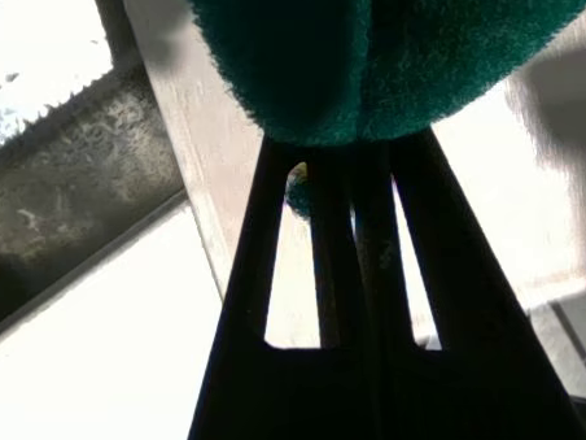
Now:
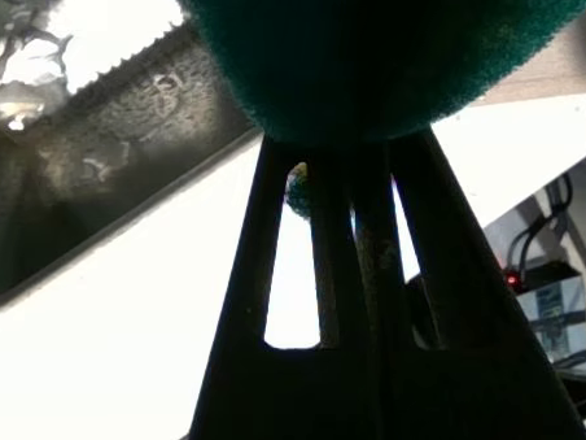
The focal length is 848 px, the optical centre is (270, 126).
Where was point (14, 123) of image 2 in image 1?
out of view
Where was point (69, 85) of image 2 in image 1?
out of view
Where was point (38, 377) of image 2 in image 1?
out of view
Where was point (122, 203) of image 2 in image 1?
[48, 273]
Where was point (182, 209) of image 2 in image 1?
[107, 280]
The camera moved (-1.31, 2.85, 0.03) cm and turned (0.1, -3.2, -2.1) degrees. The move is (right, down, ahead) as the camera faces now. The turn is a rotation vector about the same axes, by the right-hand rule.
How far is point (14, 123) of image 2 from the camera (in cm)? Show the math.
Match in image 1: out of view, so can't triangulate
Depth by eye ≈ 54.3 cm
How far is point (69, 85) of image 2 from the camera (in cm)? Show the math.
Match in image 1: out of view, so can't triangulate
Depth by eye ≈ 55.1 cm
